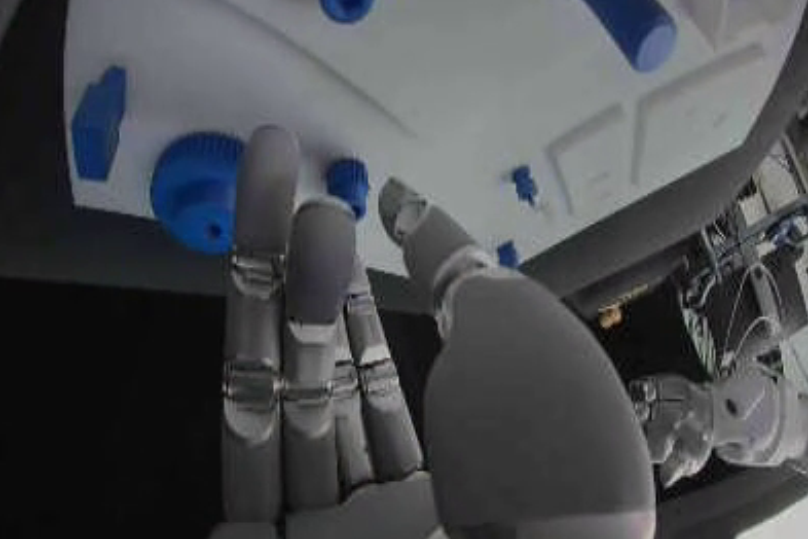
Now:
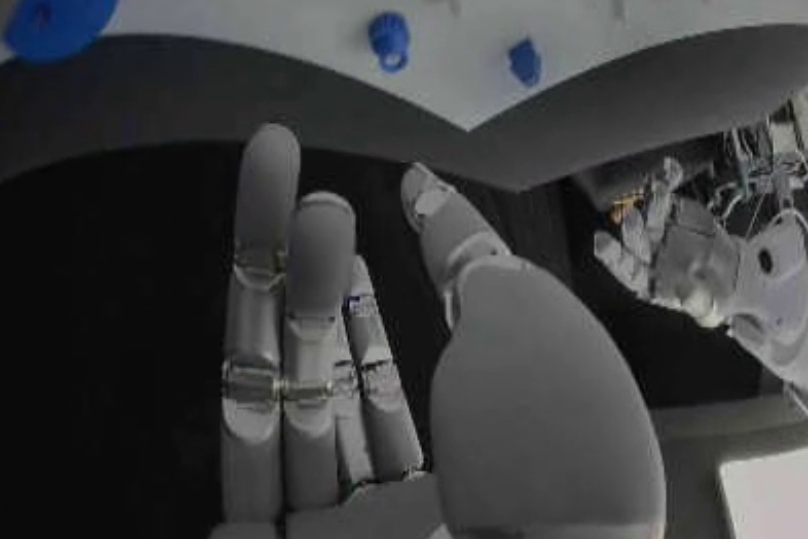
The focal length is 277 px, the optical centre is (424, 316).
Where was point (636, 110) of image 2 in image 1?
[600, 252]
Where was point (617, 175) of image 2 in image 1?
[600, 287]
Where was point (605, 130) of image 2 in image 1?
[578, 270]
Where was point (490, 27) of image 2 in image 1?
[483, 242]
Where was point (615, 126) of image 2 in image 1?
[586, 266]
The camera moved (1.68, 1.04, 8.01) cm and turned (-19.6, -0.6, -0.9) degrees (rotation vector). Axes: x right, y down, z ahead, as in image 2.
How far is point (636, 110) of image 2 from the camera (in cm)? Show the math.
Same point in image 1: (600, 252)
Lens distortion: too large to triangulate
Depth by eye ≈ 26.2 cm
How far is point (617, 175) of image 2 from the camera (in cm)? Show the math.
Same point in image 1: (600, 287)
Lens distortion: too large to triangulate
Depth by eye ≈ 100.8 cm
